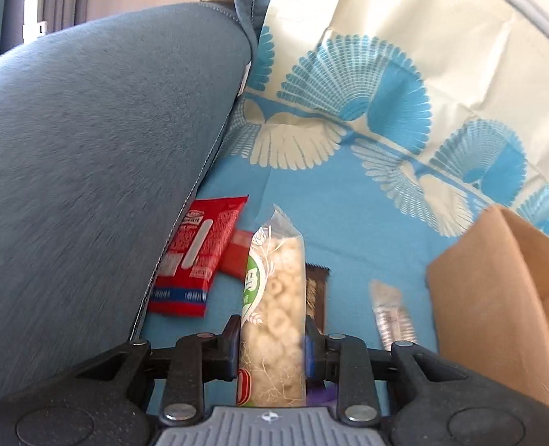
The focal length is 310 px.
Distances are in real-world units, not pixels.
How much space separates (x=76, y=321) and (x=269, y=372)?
7.8cm

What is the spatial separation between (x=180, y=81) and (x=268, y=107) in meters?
0.278

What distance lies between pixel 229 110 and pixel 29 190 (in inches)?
13.35

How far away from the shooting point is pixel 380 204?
41.8cm

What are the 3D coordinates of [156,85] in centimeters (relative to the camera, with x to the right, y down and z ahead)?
(-7.7, -9.1, 17.7)

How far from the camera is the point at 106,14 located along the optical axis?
55.0 cm

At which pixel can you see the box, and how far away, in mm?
(501, 286), 224 mm

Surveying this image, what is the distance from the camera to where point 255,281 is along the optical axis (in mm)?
132

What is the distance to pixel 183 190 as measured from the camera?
245 millimetres

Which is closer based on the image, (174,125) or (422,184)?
(174,125)

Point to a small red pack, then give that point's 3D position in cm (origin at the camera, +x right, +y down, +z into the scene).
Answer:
(238,252), at (-3.2, 2.7, 27.5)

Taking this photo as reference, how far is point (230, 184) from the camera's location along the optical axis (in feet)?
1.175

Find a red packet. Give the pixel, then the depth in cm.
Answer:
(195, 256), 25.6 cm

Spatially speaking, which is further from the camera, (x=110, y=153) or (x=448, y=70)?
(x=448, y=70)

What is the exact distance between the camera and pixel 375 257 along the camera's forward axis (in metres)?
0.343

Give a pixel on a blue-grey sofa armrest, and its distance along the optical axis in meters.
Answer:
[75, 178], 0.106 meters

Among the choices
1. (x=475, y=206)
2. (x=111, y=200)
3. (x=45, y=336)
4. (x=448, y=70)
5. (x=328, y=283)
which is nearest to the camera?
(x=45, y=336)

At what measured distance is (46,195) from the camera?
0.092m

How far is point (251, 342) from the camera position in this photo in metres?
0.117

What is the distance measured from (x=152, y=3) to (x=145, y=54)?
1.866ft

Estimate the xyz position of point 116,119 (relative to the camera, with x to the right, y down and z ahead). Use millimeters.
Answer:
(-81, -55, 138)
